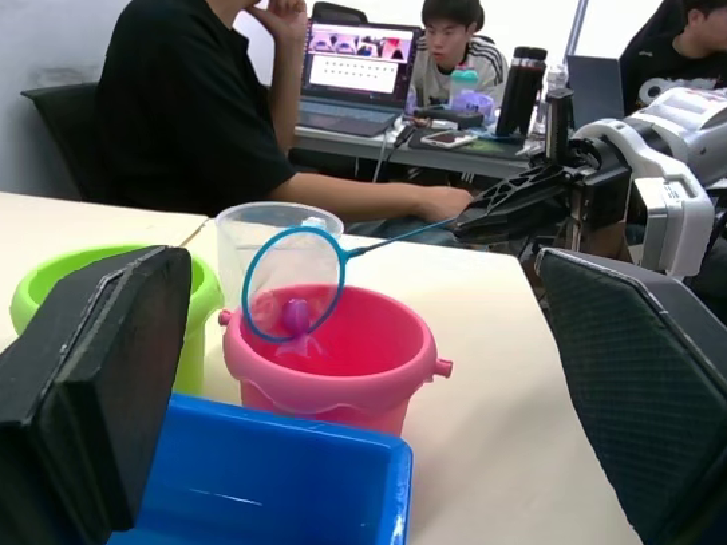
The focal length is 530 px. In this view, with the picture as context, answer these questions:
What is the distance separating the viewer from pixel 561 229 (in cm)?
31.5

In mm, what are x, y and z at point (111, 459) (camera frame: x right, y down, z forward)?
(-31, 23, 62)

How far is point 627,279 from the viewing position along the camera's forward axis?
0.249 feet

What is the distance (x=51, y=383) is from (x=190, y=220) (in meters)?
0.742

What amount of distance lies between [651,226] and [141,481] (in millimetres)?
252

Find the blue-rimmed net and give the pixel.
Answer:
(293, 285)

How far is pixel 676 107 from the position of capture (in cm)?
34.1

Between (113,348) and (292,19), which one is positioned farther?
(292,19)

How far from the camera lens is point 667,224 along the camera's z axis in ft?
0.815

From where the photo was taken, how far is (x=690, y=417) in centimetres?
6.3

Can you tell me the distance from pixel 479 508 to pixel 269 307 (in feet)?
0.562

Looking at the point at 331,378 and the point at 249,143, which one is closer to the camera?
the point at 331,378

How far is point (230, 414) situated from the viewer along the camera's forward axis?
9.71 inches

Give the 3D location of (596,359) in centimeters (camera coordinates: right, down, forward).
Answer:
(3.5, 1.3, 8.1)

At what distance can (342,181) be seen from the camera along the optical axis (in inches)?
35.29

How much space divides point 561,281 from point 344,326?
0.256 metres

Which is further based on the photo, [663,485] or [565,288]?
[565,288]

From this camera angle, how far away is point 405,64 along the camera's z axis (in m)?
1.309
